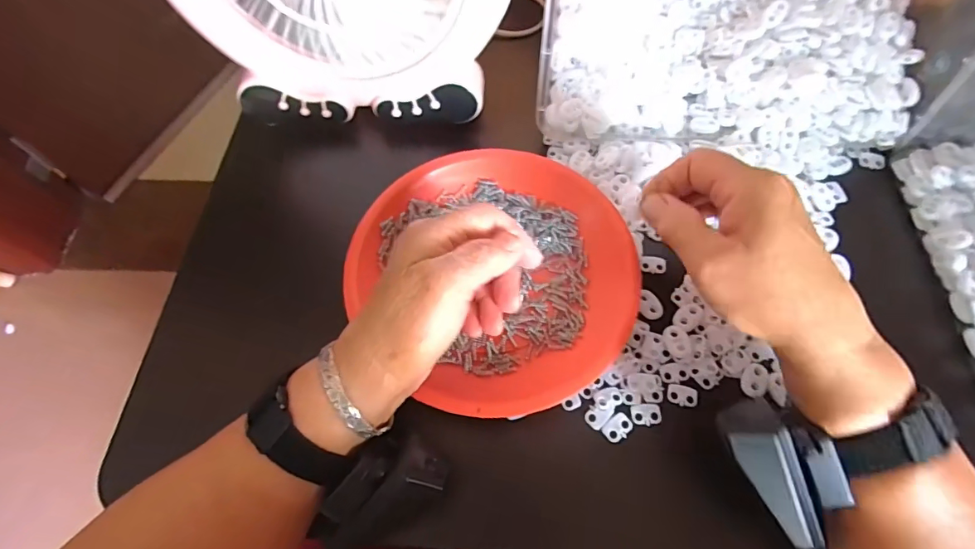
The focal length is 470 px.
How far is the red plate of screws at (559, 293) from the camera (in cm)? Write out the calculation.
Endpoints: (343, 282), (640, 282)
Physical size: about 20.6 cm
Apparent size = 640 - 343 = 297 px
Depth = focal length * physical size / apparent size = 470 * 20.6 / 297 = 32.6 cm
